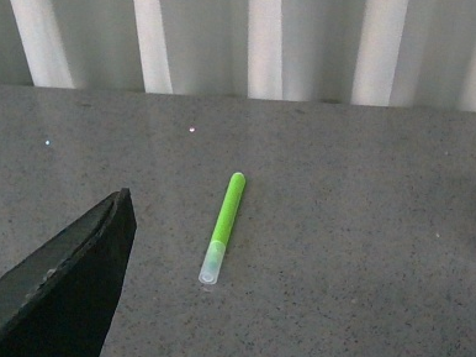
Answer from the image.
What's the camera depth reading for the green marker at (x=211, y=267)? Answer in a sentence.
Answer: It's about 16.8 in away.
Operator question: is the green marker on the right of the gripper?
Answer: no
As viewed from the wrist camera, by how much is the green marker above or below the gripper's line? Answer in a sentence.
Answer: Go 10.4 in down.
